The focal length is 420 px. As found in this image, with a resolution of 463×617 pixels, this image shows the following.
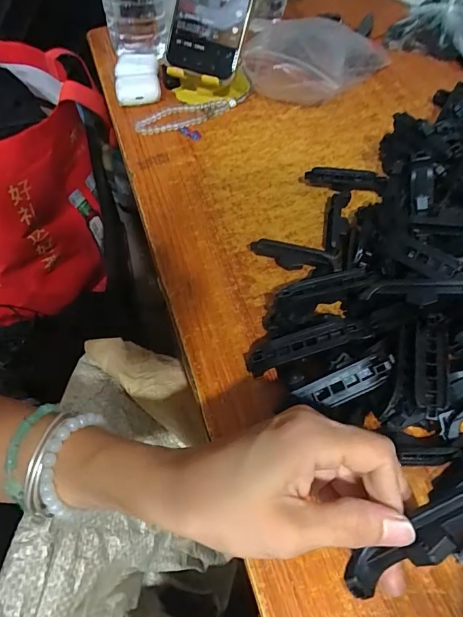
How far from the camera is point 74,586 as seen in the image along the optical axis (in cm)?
30.9

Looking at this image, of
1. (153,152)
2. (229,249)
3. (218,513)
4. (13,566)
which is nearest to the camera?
(218,513)

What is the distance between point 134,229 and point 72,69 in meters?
0.599

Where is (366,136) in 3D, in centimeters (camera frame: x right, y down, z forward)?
(14.5, -18.5, 45.3)

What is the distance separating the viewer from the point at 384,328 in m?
0.283

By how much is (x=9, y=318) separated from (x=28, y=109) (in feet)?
1.039

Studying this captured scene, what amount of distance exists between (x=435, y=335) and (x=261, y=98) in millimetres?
358

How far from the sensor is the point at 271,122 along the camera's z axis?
0.469m

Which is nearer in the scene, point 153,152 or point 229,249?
point 229,249

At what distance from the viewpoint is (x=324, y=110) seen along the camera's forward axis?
48.0 centimetres

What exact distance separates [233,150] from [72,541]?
0.381m

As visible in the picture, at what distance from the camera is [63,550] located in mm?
310

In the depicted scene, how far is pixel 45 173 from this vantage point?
0.549 meters

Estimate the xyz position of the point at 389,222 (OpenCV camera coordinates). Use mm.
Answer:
(126, -68, 334)

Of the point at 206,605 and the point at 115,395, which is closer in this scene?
the point at 115,395

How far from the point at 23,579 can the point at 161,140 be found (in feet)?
1.307

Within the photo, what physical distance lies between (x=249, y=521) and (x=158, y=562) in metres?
0.285

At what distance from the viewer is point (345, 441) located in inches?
7.22

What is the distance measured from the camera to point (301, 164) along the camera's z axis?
1.403 ft

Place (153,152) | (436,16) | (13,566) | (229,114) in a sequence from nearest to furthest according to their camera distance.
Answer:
(13,566)
(153,152)
(229,114)
(436,16)

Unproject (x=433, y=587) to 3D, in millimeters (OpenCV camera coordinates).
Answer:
(108, 149, 224)

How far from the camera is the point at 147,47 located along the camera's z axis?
54.5cm

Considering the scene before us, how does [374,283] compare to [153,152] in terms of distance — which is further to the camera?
[153,152]
